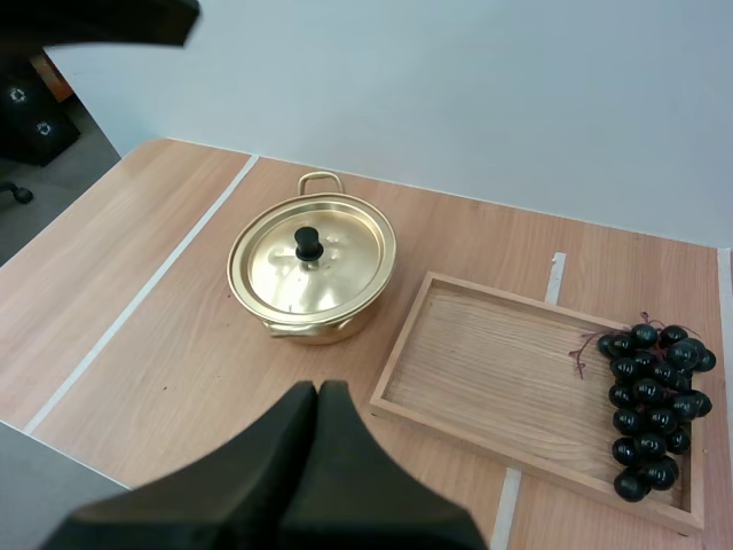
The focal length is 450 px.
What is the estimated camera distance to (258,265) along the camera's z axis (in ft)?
1.465

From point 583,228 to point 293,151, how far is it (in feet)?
1.318

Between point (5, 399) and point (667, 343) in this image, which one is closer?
point (667, 343)

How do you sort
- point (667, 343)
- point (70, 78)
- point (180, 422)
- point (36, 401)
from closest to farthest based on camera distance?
1. point (667, 343)
2. point (180, 422)
3. point (36, 401)
4. point (70, 78)

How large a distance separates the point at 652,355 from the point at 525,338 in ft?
0.352

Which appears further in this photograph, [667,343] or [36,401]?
[36,401]

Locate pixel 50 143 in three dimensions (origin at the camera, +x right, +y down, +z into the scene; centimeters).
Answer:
(-146.2, -61.8, 200.1)

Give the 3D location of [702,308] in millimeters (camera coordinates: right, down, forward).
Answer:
(334, 30, 444)

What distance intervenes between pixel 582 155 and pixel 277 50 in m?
0.362

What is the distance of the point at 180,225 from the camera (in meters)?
0.599

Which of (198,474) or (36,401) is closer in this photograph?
(198,474)

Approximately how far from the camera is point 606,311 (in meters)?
0.454

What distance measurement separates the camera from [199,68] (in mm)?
582

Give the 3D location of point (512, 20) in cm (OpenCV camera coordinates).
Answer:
(12.5, -23.0, 39.0)

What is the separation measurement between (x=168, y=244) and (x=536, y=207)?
1.547 ft

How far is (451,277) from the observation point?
47.0 centimetres

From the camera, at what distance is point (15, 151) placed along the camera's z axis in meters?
2.004

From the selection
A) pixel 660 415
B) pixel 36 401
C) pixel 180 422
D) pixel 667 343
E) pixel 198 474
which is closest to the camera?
pixel 198 474

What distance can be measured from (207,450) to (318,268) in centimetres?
19.7

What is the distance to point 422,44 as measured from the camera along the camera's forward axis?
1.446ft

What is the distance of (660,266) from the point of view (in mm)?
480

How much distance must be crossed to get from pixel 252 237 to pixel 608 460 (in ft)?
1.273

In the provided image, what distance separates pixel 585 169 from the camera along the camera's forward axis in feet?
1.570
